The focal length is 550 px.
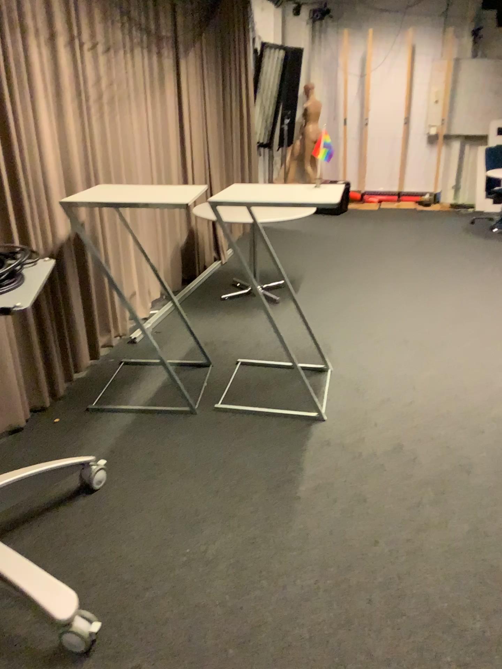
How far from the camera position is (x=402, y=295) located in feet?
15.1

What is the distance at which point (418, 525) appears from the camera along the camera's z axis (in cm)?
211

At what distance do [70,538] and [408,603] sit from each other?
4.01 ft

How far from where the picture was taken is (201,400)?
3029mm

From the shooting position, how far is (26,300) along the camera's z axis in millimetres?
1532

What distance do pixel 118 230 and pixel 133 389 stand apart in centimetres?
112

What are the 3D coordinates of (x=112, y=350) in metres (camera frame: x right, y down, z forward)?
(-0.90, 0.15, 3.62)

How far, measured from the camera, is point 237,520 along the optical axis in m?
2.15

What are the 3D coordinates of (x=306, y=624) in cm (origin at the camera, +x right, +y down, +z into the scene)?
(17, 92, 171)

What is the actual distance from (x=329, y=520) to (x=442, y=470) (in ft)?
1.99

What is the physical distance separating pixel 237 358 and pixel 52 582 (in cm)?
199

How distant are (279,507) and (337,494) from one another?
251 mm

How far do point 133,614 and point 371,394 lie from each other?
1.76 meters

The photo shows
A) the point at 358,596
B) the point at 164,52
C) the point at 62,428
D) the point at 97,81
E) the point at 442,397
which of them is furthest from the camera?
the point at 164,52

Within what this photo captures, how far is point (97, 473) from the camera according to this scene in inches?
91.1

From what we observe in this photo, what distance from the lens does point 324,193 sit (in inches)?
96.3

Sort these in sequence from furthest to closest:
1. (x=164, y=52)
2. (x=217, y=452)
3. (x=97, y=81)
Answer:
(x=164, y=52)
(x=97, y=81)
(x=217, y=452)

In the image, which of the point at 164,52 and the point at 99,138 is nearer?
the point at 99,138

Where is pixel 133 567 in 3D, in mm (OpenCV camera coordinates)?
(-407, 839, 1937)

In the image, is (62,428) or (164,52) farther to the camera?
(164,52)

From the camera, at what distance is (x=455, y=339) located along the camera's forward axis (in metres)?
3.73

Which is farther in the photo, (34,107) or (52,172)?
(52,172)

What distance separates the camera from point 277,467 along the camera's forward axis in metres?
2.46
